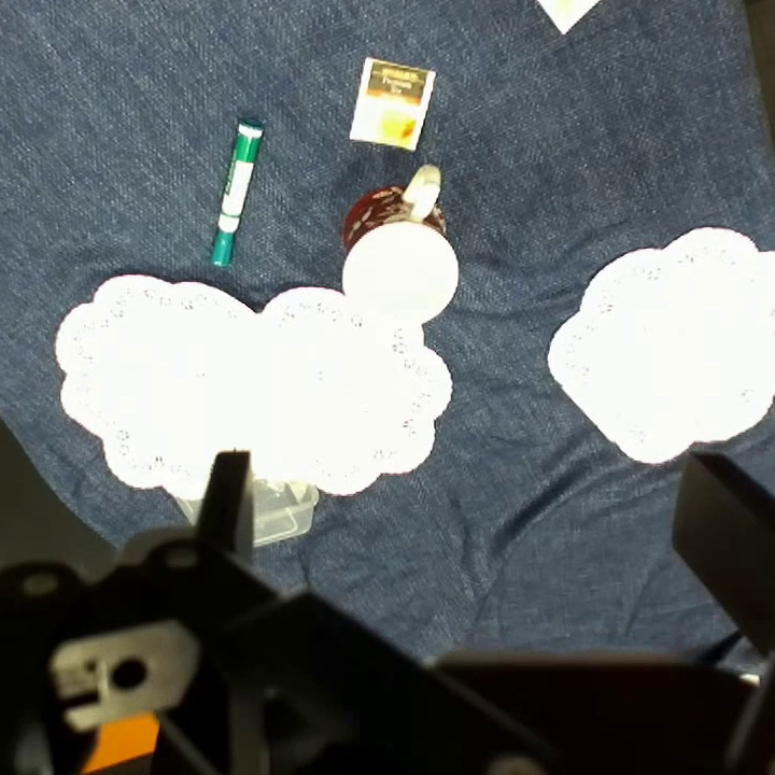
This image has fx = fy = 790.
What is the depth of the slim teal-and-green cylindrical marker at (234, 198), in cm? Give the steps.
Physical span ≈ 13.4 cm
Edges: (219, 266), (251, 122)
Span in the image = √((251 - 219)² + (266 - 122)²) = 148 px
Distance = focal length × physical span / span in the image = 790 × 13.4 / 148 = 71.5 cm
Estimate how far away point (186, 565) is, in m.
0.113
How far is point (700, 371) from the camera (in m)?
0.802
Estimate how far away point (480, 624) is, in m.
1.004
